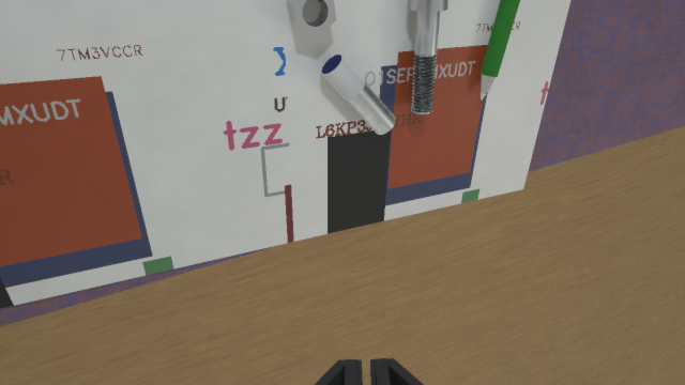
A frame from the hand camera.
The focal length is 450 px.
need to line up on the nut, how much each way
left 0.024 m; up 0.065 m
In gripper terms, how much left/right and up/down until the tool tip points at the bolt?
right 0.049 m; up 0.046 m
Depth to the bolt, please.
0.304 m
